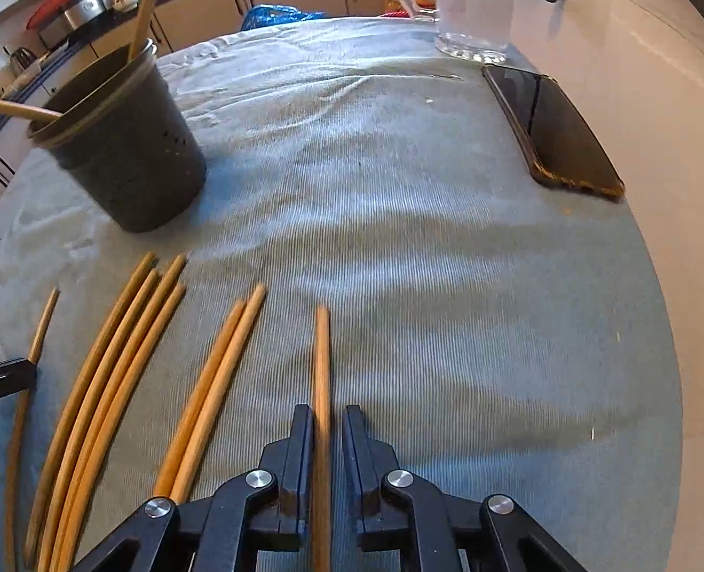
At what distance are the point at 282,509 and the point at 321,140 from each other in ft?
0.65

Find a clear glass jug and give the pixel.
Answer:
(473, 9)

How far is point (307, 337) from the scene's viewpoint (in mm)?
138

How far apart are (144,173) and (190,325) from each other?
0.286 feet

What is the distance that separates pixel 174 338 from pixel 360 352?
90mm

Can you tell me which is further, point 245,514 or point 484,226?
point 484,226

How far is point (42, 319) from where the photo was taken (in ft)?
0.49

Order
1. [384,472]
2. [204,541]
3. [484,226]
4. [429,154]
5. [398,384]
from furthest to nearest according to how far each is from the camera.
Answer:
[429,154], [484,226], [398,384], [384,472], [204,541]

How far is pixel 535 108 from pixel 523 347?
0.662 ft

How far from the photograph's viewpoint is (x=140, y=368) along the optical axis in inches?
5.22

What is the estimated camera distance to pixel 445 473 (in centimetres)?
10.9

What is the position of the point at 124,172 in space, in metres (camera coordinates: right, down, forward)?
(-0.114, -0.064, 0.133)

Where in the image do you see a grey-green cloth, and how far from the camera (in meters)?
[436, 280], 0.147 meters

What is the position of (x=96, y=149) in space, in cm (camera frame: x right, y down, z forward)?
(-11.8, -7.1, 11.1)

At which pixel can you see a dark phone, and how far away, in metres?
[564, 132], 0.192 metres

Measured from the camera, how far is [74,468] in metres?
0.11

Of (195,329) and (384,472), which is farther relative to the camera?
(195,329)

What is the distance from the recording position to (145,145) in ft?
0.43

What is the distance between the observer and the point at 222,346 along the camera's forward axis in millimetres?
136

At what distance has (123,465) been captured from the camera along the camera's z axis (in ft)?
0.37
